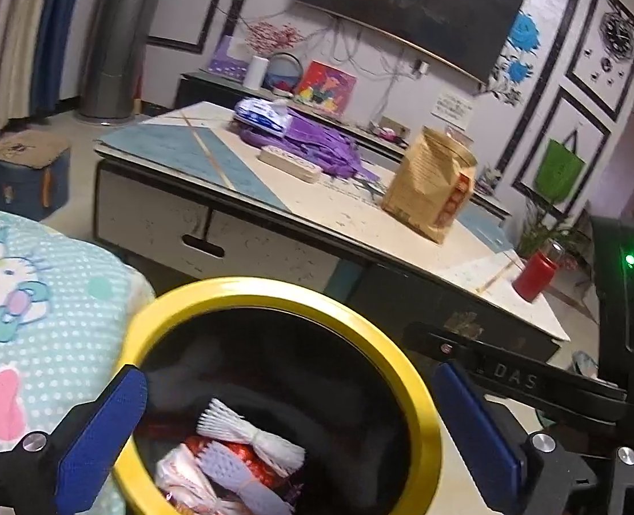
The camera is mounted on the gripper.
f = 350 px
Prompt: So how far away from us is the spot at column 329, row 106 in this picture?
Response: 75.7 inches

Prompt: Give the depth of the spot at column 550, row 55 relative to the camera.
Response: 64.2 inches

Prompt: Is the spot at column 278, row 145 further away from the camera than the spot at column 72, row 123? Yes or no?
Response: No

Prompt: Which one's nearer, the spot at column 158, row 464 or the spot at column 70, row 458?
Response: The spot at column 70, row 458

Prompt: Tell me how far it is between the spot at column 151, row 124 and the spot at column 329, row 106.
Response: 51.3 inches

